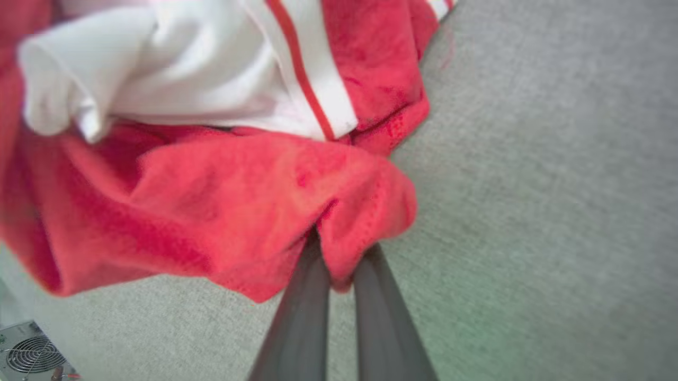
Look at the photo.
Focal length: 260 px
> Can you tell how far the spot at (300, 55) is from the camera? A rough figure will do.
0.08 m
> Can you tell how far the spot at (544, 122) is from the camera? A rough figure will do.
0.10 m
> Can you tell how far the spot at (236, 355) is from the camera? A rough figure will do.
0.12 m
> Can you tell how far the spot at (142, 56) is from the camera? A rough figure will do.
0.06 m
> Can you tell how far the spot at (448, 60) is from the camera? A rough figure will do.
0.11 m
